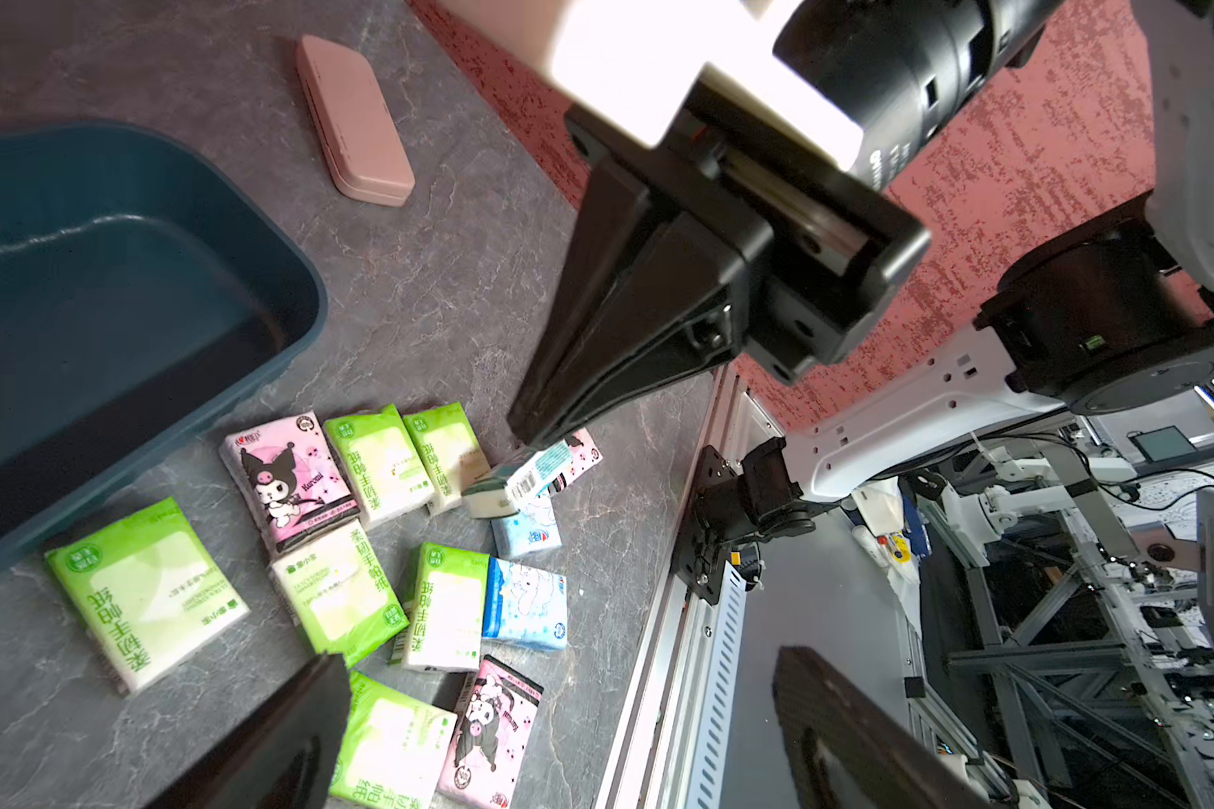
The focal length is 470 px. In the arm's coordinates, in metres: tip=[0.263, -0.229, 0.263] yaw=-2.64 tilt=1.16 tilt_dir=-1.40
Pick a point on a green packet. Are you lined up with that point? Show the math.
Green packet: at (147, 587)
Spot straight below the gripper: (300, 713)
Error right in the image ≈ -0.088 m
Error up in the image ≈ 0.047 m
Image right, in the arm's axes = (cos(yaw), sin(yaw)) = (cos(-2.64), sin(-2.64)) = (-0.877, -0.481)
Image up, in the arm's axes = (-sin(yaw), cos(yaw)) = (0.481, -0.877)
Move = error right × image right + error up × image up = -0.088 × (-0.877, -0.481) + 0.047 × (0.481, -0.877) = (0.100, 0.001) m
Target = tip + move = (0.263, -0.229) + (0.100, 0.001) = (0.363, -0.228) m
Distance to move = √(0.100² + 0.001²) = 0.100 m
Lined up (within 0.02 m)? 0.100 ≥ 0.02, so no
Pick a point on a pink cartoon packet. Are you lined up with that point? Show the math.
Pink cartoon packet: at (280, 463)
Spot straight below the gripper: (300, 713)
Error right in the image ≈ -0.051 m
Error up in the image ≈ 0.121 m
Image right, in the arm's axes = (cos(yaw), sin(yaw)) = (cos(-2.64), sin(-2.64)) = (-0.877, -0.481)
Image up, in the arm's axes = (-sin(yaw), cos(yaw)) = (0.481, -0.877)
Move = error right × image right + error up × image up = -0.051 × (-0.877, -0.481) + 0.121 × (0.481, -0.877) = (0.103, -0.082) m
Target = tip + move = (0.263, -0.229) + (0.103, -0.082) = (0.366, -0.311) m
Distance to move = √(0.103² + (-0.082)²) = 0.132 m
Lined up (within 0.02 m)? 0.132 ≥ 0.02, so no
